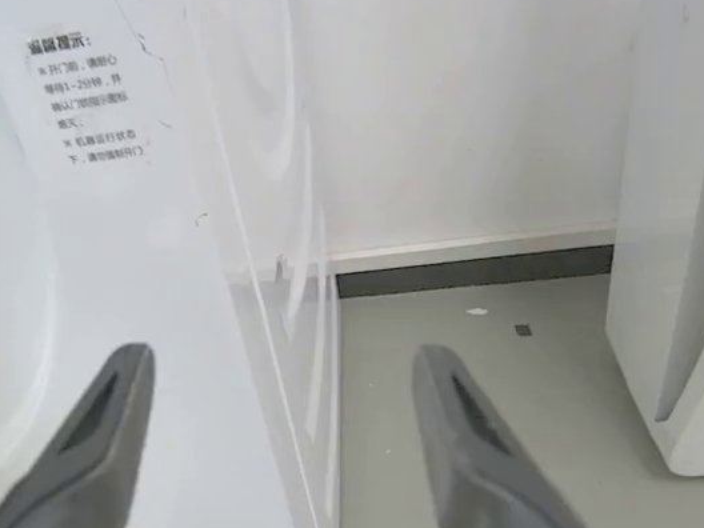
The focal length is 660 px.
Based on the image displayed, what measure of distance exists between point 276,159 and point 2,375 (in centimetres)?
21.9

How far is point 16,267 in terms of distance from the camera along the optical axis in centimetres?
29.0

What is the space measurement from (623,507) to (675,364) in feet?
0.453

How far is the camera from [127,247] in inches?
10.32

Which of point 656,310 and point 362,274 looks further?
point 362,274

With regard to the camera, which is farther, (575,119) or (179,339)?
(575,119)

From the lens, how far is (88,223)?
0.256 metres

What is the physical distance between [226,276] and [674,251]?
40.5cm

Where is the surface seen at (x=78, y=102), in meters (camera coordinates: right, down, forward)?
(-0.098, -0.059, 0.230)

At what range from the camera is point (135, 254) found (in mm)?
264

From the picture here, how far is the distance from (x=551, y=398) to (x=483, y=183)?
0.262m

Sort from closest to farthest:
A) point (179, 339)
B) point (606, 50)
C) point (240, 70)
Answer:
point (179, 339), point (240, 70), point (606, 50)

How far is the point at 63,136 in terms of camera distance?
236 mm

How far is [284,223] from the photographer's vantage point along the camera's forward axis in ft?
1.462

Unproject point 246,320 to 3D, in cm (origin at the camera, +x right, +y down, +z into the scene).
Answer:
(-4.9, 2.6, 29.8)

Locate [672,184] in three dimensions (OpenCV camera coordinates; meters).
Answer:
(0.241, -0.059, 0.532)

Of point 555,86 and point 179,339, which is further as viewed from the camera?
point 555,86

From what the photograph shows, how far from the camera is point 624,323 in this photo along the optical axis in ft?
2.217

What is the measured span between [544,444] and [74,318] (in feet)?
1.710

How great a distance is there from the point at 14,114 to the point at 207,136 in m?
0.073

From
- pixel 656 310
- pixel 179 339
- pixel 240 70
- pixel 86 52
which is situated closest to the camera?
pixel 86 52

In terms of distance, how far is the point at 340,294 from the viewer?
0.913 m

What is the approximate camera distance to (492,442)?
0.292 ft
